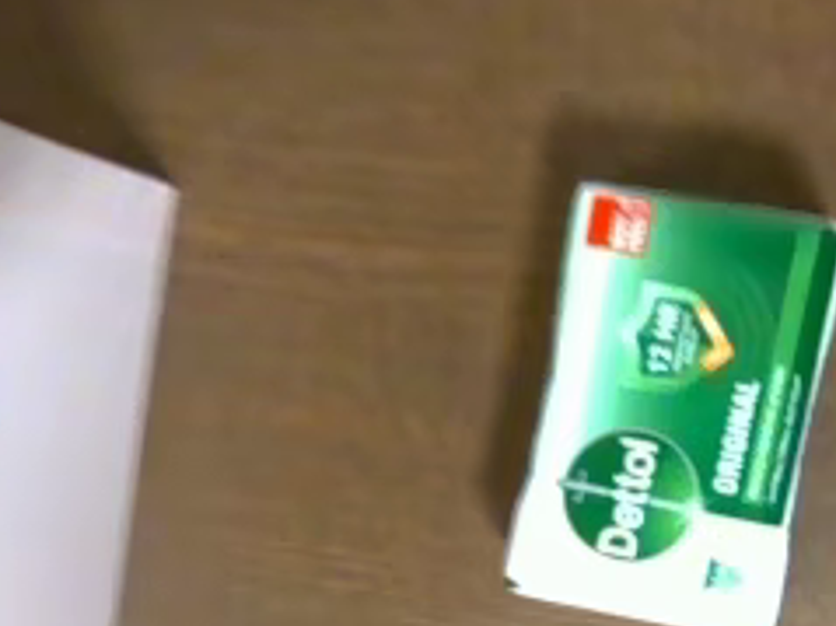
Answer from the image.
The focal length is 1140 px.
the soap box at (701, 295) span across ... 0.052 metres
camera-to-soap box at (701, 295) distance ... 0.231 metres
